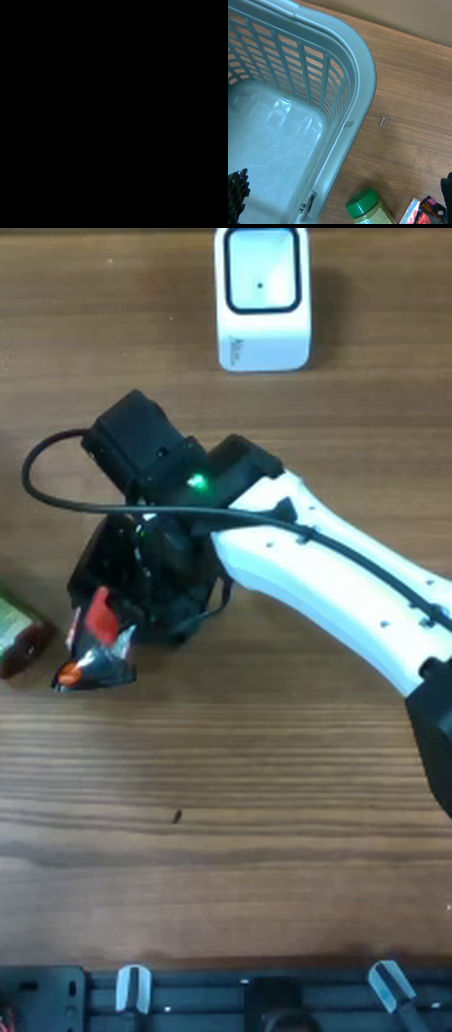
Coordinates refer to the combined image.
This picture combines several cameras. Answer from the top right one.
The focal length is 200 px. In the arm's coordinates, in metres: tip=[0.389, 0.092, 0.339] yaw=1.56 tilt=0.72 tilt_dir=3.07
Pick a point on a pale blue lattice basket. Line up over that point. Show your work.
Pale blue lattice basket: at (357, 62)
Going straight down, the gripper lands at: (338, 176)
Gap right in the image: about 0.015 m
Gap up in the image: about 0.102 m
Image right, in the arm's axes = (cos(yaw), sin(yaw)) = (cos(1.56), sin(1.56)) = (0.011, 1.000)
Image up, in the arm's axes = (-sin(yaw), cos(yaw)) = (-1.000, 0.011)
Move = gap right * image right + gap up * image up = 0.015 * (0.011, 1.000) + 0.102 * (-1.000, 0.011) = (-0.102, 0.016) m
Target = tip + move = (0.389, 0.092) + (-0.102, 0.016) = (0.287, 0.108) m
Length of the move = sqrt((-0.102)^2 + 0.016^2) = 0.103 m
Already lined up (within 0.02 m)? 0.103 >= 0.02, so no
